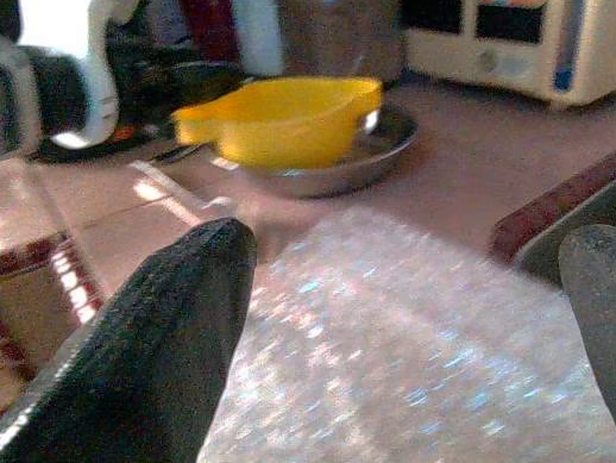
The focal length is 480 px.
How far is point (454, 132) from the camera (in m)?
0.43
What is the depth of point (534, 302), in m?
0.17
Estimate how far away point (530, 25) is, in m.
0.42
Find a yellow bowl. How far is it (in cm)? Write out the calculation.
Pixel: (287, 129)
Edges: (175, 123), (357, 123)
Size in the image = 357 − 175 = 182 px
True size ≈ 12.2 cm
Depth = focal length × true size / size in the image = 480 × 12.2 / 182 = 32.2 cm
